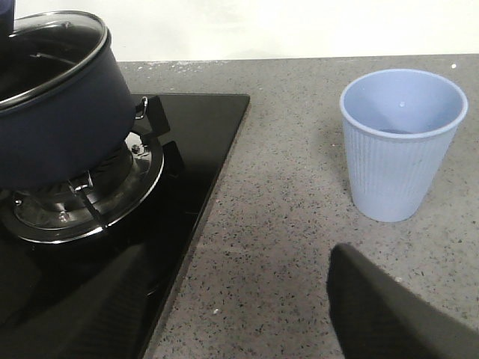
**in this photo, which way does the pot near x=67, y=106 have to slide to end up at the pale blue ribbed cup: right or left?**
Right.

**Does the pale blue ribbed cup span more than 39 millimeters in width?**
Yes.

